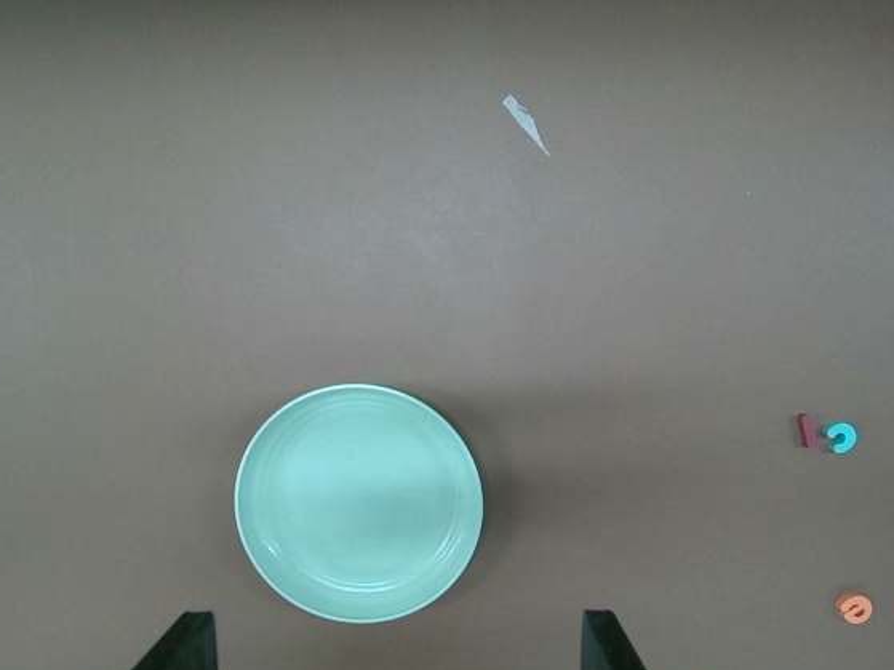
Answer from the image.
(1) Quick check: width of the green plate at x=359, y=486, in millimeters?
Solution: Around 196 millimeters
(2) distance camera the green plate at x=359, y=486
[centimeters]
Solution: Around 51.0 centimeters
